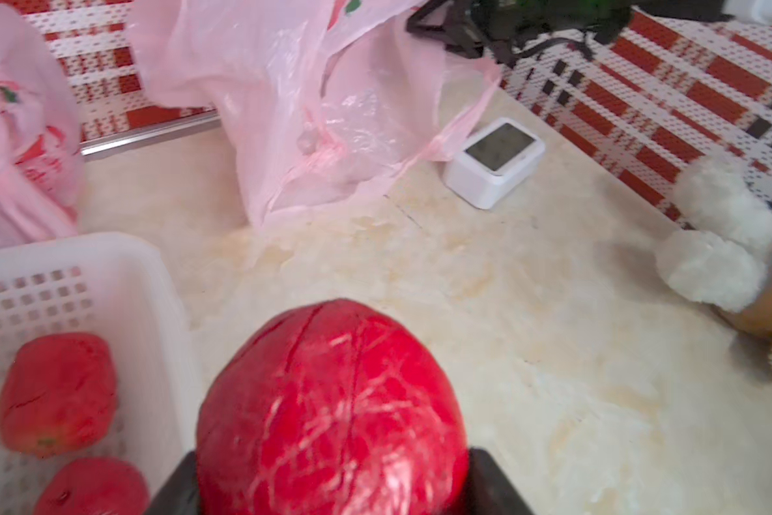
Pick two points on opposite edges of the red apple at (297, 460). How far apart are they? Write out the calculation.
Actual span ≈ 5.0 cm
Edges: (198, 460), (468, 460)
Apparent span = 468 − 198 = 270 px
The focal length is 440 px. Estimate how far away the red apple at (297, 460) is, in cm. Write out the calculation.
Distance = focal length × actual span ÷ apparent span = 440 × 5.0 ÷ 270 = 8.1 cm
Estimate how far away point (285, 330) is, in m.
0.09
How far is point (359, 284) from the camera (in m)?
0.45
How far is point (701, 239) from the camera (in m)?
0.45
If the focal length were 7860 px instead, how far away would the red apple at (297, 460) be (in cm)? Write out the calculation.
Distance = focal length × actual span ÷ apparent span = 7860 × 5.0 ÷ 270 = 145.6 cm
